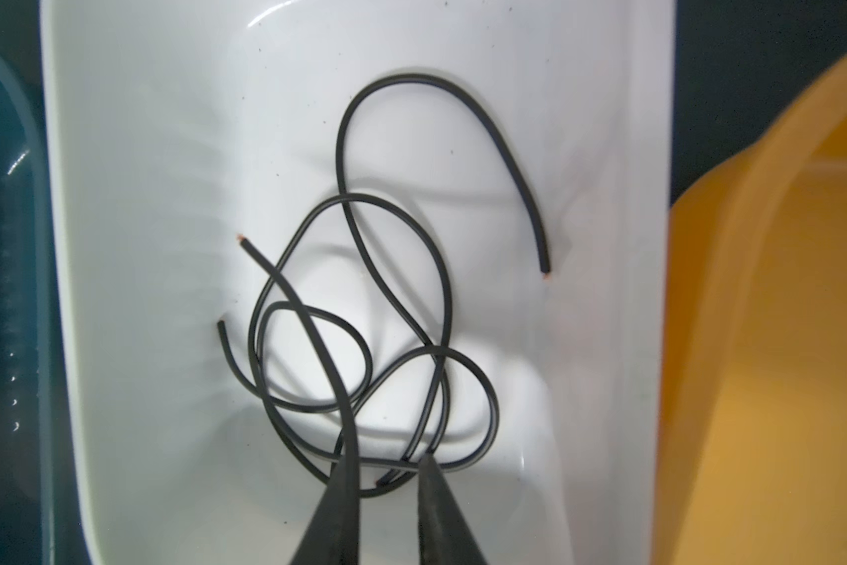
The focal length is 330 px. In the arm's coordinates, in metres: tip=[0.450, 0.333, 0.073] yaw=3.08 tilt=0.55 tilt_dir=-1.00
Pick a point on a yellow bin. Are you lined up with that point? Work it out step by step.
Yellow bin: pixel (752, 430)
Where the gripper would land: (417, 414)
Offset right in the image ≈ 0.107 m
Offset up in the image ≈ 0.006 m (measured in the arm's xy plane; from this camera angle, the point appears below the landing spot)
Image right, in the arm's axes = (cos(yaw), sin(yaw)) = (cos(3.08), sin(3.08)) = (-0.998, 0.062)
Image up, in the arm's axes = (-sin(yaw), cos(yaw)) = (-0.062, -0.998)
Move = offset right × image right + offset up × image up = 0.107 × (-0.998, 0.062) + 0.006 × (-0.062, -0.998) = (-0.107, 0.001) m
Goal = tip + move = (0.450, 0.333) + (-0.107, 0.001) = (0.343, 0.334) m
Length of the move = √((-0.107)² + 0.001²) = 0.107 m
Lined up (within 0.02 m)? 0.107 ≥ 0.02, so no
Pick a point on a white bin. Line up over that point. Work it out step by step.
White bin: pixel (199, 94)
Where the gripper would land: (417, 414)
Offset right in the image ≈ -0.088 m
Offset up in the image ≈ 0.123 m
Image right, in the arm's axes = (cos(yaw), sin(yaw)) = (cos(3.08), sin(3.08)) = (-0.998, 0.062)
Image up, in the arm's axes = (-sin(yaw), cos(yaw)) = (-0.062, -0.998)
Move = offset right × image right + offset up × image up = -0.088 × (-0.998, 0.062) + 0.123 × (-0.062, -0.998) = (0.080, -0.128) m
Goal = tip + move = (0.450, 0.333) + (0.080, -0.128) = (0.530, 0.205) m
Length of the move = √(0.080² + (-0.128)²) = 0.151 m
Lined up to begin with (within 0.02 m)? 0.151 ≥ 0.02, so no
